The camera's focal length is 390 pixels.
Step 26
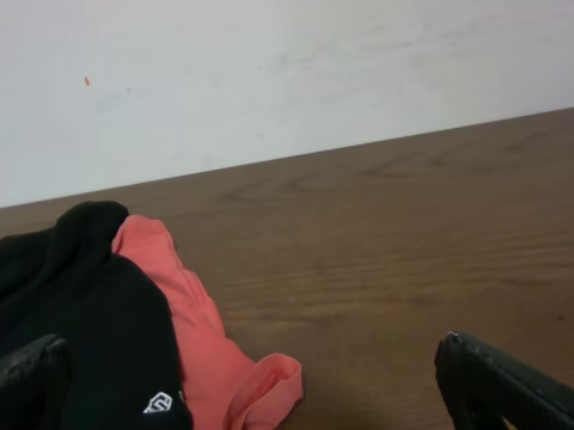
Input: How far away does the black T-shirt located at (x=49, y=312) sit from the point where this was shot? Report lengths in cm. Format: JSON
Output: {"answer_cm": 34.8}
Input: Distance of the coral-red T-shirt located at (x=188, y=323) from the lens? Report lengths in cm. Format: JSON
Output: {"answer_cm": 32.0}
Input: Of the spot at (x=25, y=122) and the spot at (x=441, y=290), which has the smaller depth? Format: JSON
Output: {"answer": "spot at (x=441, y=290)"}
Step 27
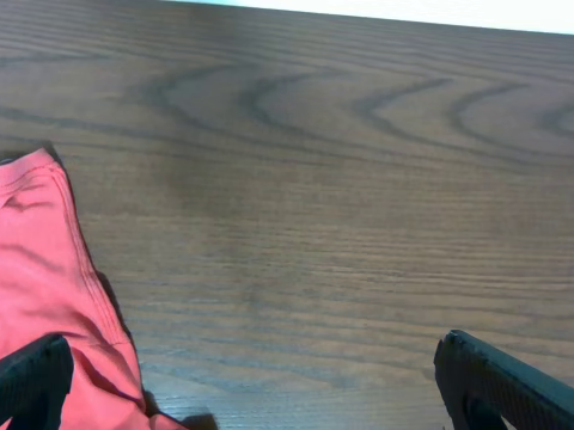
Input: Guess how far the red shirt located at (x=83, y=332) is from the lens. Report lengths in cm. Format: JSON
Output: {"answer_cm": 28.4}
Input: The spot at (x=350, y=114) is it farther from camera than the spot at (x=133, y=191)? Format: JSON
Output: {"answer": true}
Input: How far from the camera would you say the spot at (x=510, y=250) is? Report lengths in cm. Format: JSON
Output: {"answer_cm": 38.0}
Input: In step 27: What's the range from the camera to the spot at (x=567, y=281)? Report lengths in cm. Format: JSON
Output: {"answer_cm": 38.5}
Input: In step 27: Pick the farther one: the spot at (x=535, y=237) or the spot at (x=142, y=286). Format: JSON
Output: {"answer": "spot at (x=535, y=237)"}
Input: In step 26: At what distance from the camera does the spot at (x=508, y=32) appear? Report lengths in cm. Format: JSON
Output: {"answer_cm": 58.0}
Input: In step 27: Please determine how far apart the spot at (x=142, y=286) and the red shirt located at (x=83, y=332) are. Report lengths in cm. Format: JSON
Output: {"answer_cm": 5.5}
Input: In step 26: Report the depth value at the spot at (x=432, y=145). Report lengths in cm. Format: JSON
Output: {"answer_cm": 59.5}
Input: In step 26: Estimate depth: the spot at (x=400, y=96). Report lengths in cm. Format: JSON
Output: {"answer_cm": 60.3}
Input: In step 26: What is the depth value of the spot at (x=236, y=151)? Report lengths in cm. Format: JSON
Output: {"answer_cm": 60.7}
